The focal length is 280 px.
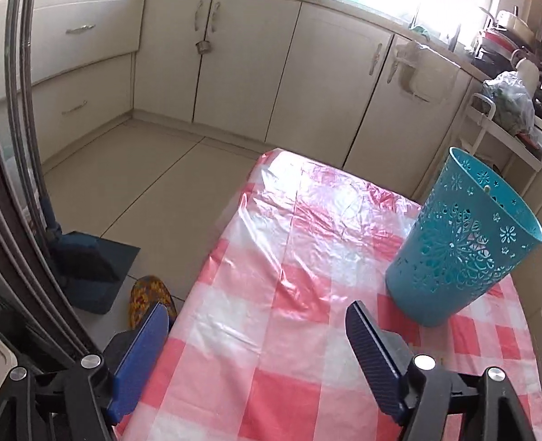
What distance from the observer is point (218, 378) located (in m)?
0.175

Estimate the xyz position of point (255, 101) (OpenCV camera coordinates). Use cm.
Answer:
(-6.4, -52.3, 114.3)

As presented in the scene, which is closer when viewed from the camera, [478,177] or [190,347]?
[190,347]

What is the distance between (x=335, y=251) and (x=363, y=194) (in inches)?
5.96

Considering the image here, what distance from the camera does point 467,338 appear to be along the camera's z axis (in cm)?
25.7

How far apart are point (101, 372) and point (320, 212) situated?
1.050 feet

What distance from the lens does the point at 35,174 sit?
34.6 centimetres

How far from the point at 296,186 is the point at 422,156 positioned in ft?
3.207

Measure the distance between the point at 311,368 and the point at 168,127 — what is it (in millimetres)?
1386

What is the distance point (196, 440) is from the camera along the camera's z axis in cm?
13.5

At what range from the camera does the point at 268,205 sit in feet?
1.106

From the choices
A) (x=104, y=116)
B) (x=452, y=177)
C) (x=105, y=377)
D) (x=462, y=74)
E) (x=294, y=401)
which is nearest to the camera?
(x=105, y=377)

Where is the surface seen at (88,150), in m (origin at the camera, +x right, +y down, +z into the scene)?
(-0.827, -0.333, 1.049)

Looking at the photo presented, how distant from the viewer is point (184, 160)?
114.8cm

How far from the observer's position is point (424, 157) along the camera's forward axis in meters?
1.083

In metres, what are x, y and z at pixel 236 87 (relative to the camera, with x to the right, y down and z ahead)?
(-0.144, -0.585, 1.117)

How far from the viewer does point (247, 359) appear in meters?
0.193

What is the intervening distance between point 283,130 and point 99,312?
1.016 meters

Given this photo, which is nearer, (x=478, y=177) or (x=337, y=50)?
(x=478, y=177)

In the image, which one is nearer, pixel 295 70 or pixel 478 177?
pixel 478 177

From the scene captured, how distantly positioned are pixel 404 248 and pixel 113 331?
635mm

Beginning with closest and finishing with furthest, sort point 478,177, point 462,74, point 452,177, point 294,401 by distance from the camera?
point 294,401
point 452,177
point 478,177
point 462,74

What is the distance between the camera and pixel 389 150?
111.2 cm
